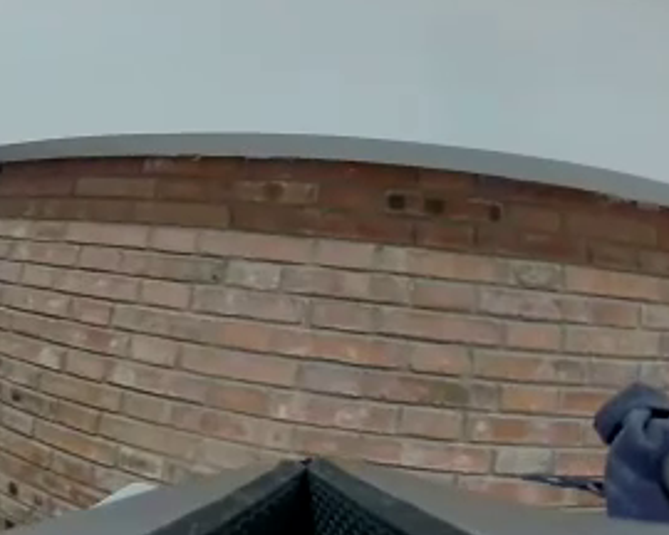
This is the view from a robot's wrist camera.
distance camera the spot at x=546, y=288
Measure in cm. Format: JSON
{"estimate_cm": 67.7}

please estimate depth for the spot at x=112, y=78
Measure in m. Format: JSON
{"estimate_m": 0.670}

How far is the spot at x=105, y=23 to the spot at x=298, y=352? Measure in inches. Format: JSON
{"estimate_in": 35.0}

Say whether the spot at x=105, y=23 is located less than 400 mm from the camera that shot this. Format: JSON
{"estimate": false}

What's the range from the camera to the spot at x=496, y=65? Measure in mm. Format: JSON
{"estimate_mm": 615}

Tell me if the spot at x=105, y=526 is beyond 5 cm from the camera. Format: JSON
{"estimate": true}

